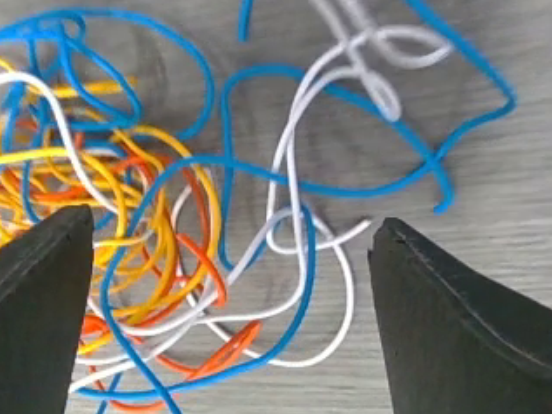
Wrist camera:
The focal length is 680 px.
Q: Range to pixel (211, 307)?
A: 21.1 cm or so.
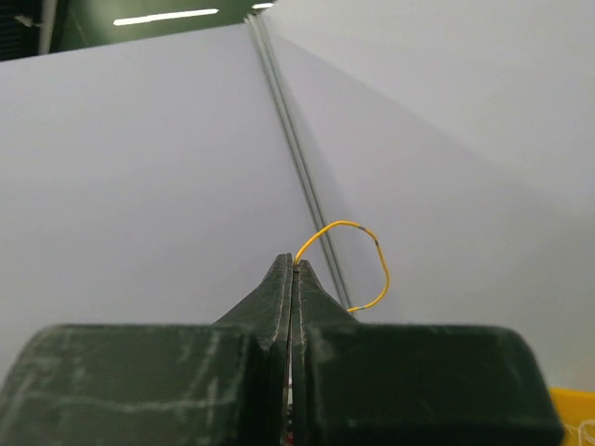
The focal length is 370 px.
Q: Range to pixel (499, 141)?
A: 61.6 cm or so.
